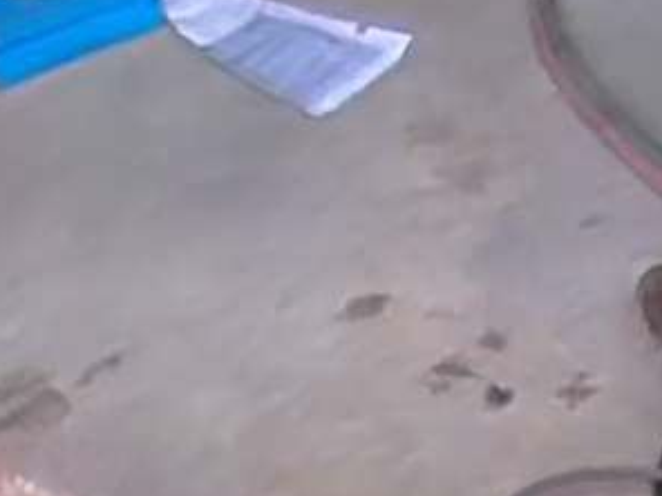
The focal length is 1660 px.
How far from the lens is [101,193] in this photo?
1.174 m

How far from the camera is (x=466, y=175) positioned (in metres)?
1.126

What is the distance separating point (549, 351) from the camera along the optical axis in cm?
96.4

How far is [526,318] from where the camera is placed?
3.259ft

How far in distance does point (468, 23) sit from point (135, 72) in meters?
0.261

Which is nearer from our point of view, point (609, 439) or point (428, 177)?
point (609, 439)

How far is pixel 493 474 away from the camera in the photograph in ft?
3.016

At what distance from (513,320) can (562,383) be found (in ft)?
0.218

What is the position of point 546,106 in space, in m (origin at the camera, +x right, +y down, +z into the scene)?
(0.154, -0.101, 1.173)

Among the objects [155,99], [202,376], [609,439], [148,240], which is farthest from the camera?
[155,99]

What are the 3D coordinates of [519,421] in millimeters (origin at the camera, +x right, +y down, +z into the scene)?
(107, 99, 938)

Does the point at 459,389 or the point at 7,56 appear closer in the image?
the point at 459,389

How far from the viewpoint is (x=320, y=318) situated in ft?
3.400

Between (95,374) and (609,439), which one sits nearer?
(609,439)

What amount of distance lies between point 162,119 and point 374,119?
0.167 metres

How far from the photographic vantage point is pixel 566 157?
44.39 inches

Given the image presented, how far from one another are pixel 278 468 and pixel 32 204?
330 millimetres

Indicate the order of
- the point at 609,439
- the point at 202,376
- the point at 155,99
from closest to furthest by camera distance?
1. the point at 609,439
2. the point at 202,376
3. the point at 155,99

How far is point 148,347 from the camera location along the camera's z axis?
102.9 cm

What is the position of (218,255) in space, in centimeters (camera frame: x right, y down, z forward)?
(-7.3, 0.5, 109.2)

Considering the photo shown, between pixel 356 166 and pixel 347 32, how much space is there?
188 millimetres

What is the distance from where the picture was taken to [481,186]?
1.114 meters

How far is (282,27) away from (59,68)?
0.177 meters
